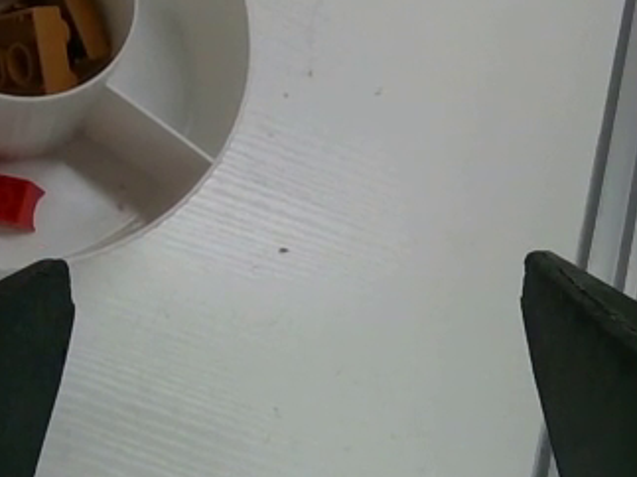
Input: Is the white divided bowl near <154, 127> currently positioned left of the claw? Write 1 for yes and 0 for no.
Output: 1
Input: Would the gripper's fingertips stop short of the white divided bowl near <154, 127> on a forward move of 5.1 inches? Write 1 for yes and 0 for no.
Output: 0
